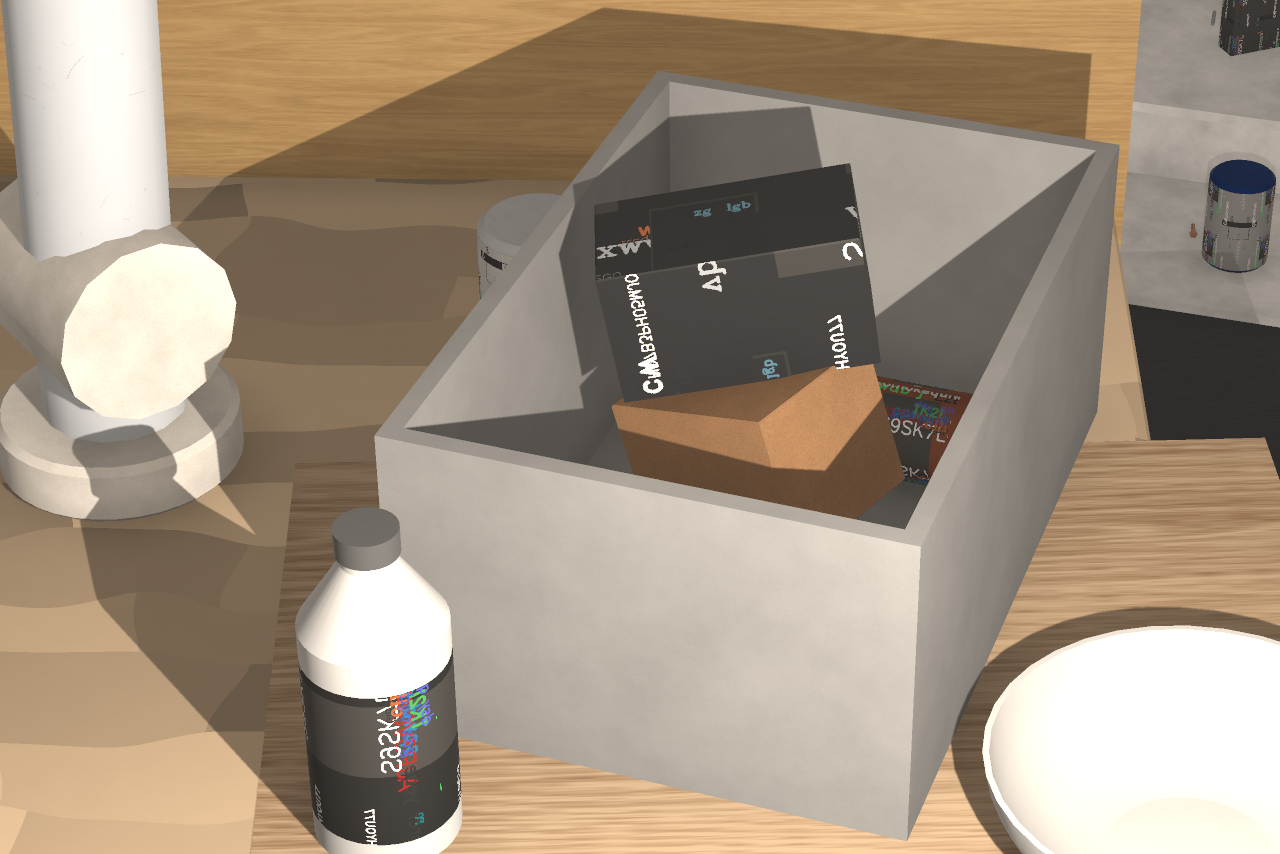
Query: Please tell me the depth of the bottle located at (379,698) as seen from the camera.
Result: Around 137 centimeters.
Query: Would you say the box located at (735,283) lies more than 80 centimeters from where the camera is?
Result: Yes.
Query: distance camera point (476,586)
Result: Around 144 centimeters.
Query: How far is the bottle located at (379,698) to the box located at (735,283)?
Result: Around 29 centimeters.
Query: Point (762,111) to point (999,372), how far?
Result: Around 30 centimeters.
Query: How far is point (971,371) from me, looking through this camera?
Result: Around 173 centimeters.
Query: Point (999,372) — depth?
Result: Around 145 centimeters.
